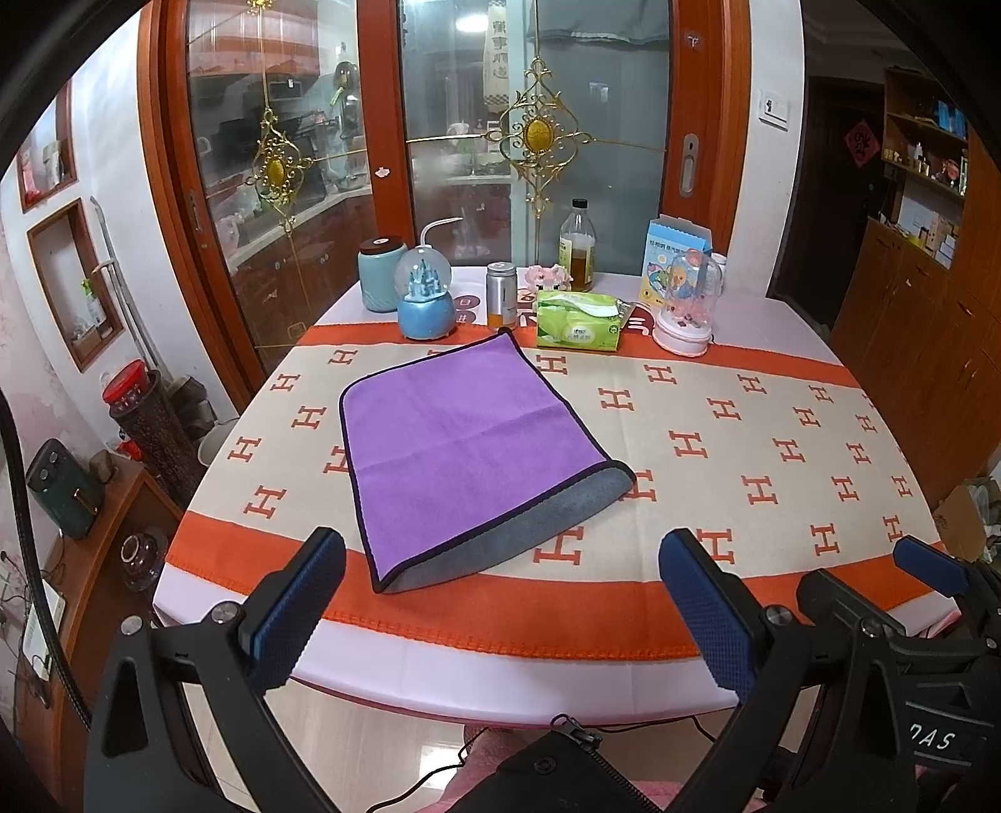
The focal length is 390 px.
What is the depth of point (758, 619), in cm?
6.5
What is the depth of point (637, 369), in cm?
57.6
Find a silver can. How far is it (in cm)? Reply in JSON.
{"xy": [502, 277], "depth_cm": 59.8}
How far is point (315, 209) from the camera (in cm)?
85.6
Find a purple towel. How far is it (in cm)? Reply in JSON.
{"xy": [446, 501], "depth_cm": 40.5}
